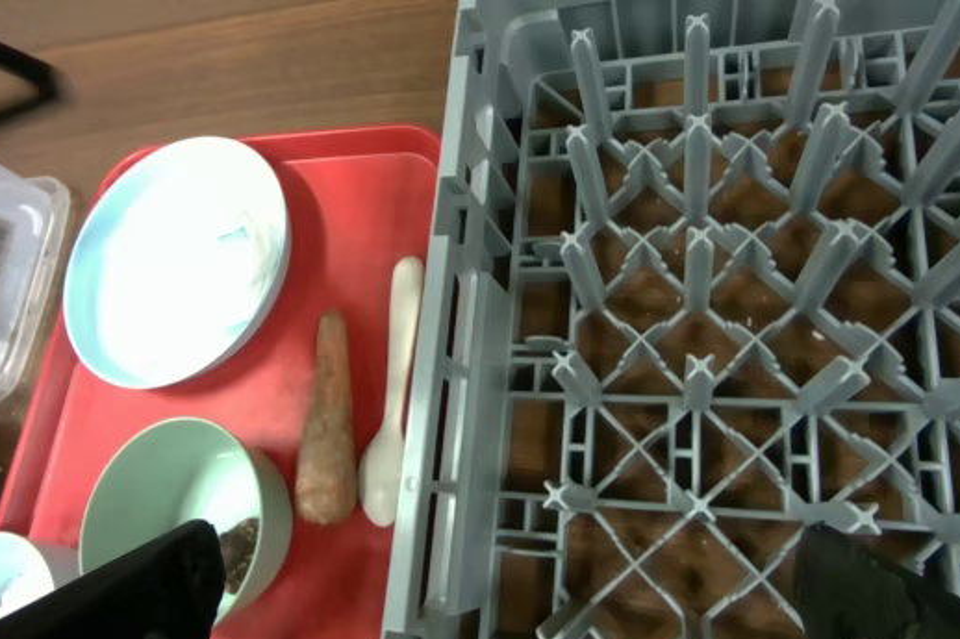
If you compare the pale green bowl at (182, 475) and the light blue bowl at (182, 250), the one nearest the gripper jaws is the pale green bowl.
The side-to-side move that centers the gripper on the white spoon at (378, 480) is seventy-two millimetres to the left.
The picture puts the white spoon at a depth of three hundred thirty millimetres.
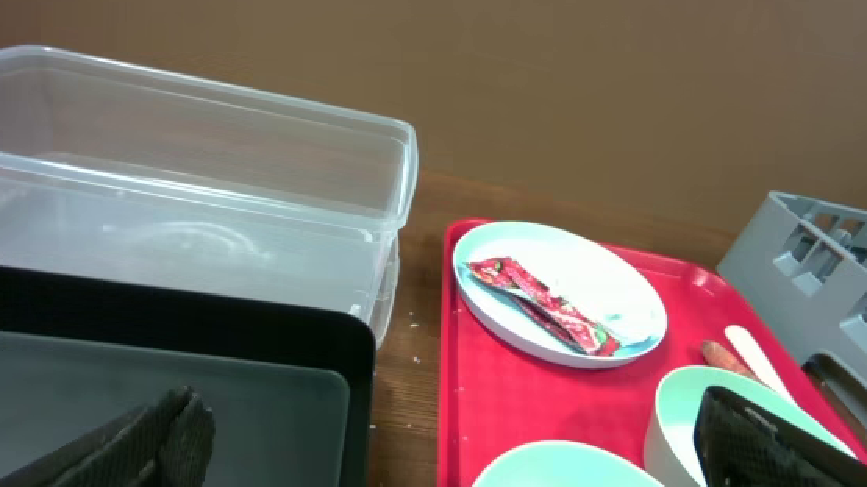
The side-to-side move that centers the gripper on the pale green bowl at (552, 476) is forty-eight millimetres to the right.
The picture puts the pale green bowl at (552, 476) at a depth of two hundred forty-three millimetres.
